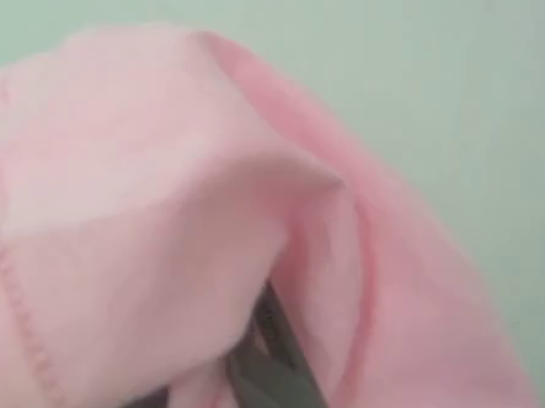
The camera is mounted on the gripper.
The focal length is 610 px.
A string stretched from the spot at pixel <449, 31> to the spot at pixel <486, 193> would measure 0.113 m.
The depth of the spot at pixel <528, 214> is 0.421 m.
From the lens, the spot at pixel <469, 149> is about 0.409 m away.
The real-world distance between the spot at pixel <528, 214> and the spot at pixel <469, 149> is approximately 0.061 m.
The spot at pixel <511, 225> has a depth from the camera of 0.428 m.
